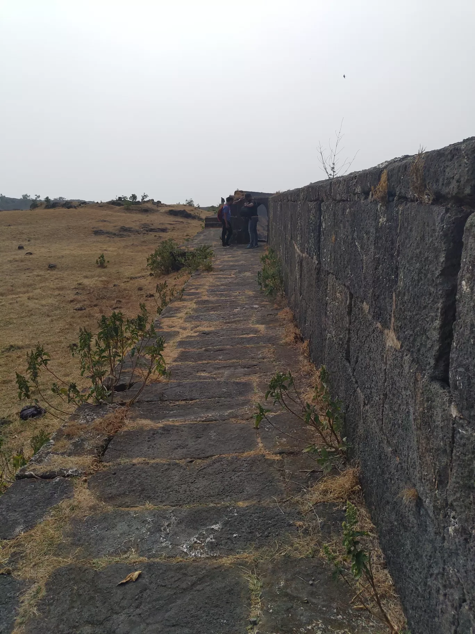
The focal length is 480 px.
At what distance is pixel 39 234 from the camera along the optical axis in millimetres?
16484

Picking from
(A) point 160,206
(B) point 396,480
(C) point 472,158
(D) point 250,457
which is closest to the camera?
(C) point 472,158

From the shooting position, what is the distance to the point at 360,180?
200 cm

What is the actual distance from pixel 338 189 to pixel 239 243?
1062 centimetres

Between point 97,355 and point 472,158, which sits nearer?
point 472,158

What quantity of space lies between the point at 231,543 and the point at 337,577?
418 mm

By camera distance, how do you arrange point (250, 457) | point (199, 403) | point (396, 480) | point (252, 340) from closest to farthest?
1. point (396, 480)
2. point (250, 457)
3. point (199, 403)
4. point (252, 340)

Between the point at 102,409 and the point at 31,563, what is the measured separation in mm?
1279

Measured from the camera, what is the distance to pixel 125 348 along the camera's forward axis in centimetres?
424

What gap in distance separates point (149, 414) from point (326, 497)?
1296mm

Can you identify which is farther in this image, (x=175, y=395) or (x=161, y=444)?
(x=175, y=395)

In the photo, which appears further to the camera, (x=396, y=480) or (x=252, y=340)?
(x=252, y=340)

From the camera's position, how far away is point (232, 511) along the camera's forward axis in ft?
6.24

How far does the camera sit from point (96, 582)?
5.18 feet

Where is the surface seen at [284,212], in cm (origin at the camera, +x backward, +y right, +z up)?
(-621, 60, 134)

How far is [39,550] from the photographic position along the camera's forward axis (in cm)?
172

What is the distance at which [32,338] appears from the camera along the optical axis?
6.01 m

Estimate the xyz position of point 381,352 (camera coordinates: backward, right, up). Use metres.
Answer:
(-1.67, 0.50, -0.12)

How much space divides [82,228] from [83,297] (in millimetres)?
10649

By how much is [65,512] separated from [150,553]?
0.46 meters

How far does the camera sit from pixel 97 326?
650 centimetres

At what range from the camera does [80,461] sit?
90.5 inches

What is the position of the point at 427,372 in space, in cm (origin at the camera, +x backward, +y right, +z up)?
(-122, 48, -14)
